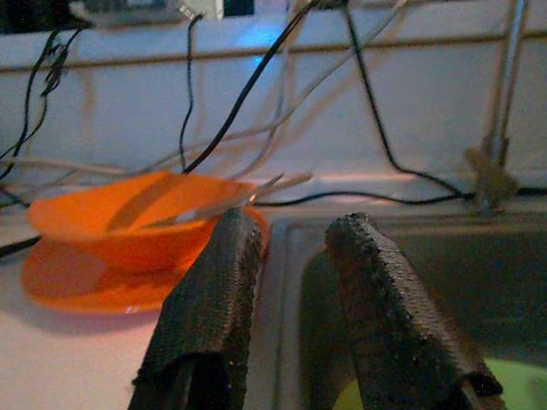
How far does the camera sit from the spot at pixel x=345, y=172?
[1] 22.7 cm
[2] 91.1 cm
[3] 11.3 cm
[4] 45.5 cm
4
How far does the camera sit from the spot at pixel x=230, y=164?
[1] 45.6 cm
[2] 30.6 cm
1
How far does the camera sit from the spot at pixel x=334, y=55?
[1] 79.2 cm
[2] 157.9 cm
[3] 39.7 cm
[4] 19.9 cm
3
How far does the camera sit from the spot at pixel x=35, y=371?
[1] 31.8 cm
[2] 19.7 cm
[3] 7.6 cm
[4] 12.2 cm
2
How far does the camera sit from the spot at pixel x=211, y=315?
[1] 13.4 cm
[2] 2.8 cm
[3] 6.2 cm
[4] 1.3 cm
3
How far does the camera sit from the spot at pixel x=438, y=169?
[1] 44.0 cm
[2] 62.0 cm
1
How far away does the spot at pixel x=388, y=40 sit from the point where this was shot?
[1] 8.2 cm
[2] 17.9 cm
[3] 84.4 cm
[4] 38.9 cm
4
